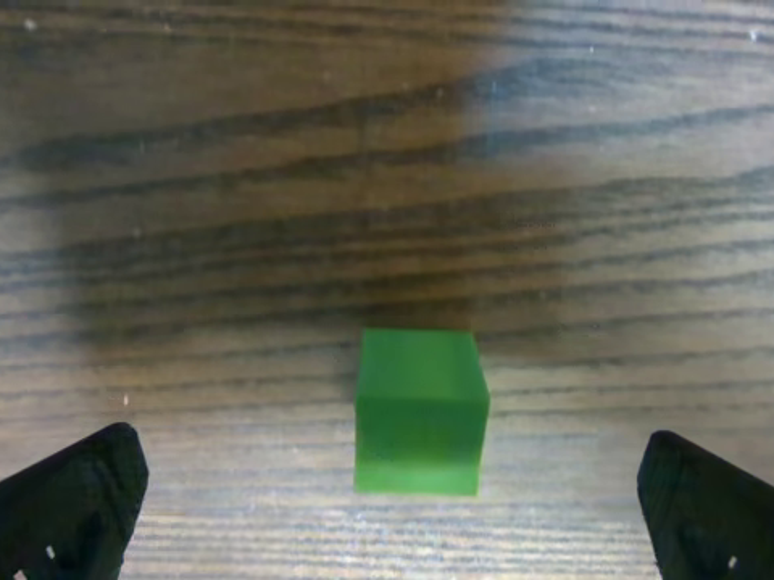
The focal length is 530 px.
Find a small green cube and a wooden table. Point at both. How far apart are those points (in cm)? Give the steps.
Small green cube: at (423, 410), depth ≈ 10.1 cm
Wooden table: at (682, 194), depth ≈ 11.0 cm
Difference in the image plane ≈ 7.0 cm
Depth difference = 11.0 − 10.1 = 0.9 cm
Distance = √(difference in the image plane² + depth difference²) = √(7.0² + 0.9²) = 7.1 cm
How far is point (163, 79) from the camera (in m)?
0.10
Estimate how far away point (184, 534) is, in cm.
15.1
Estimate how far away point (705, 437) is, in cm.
13.6
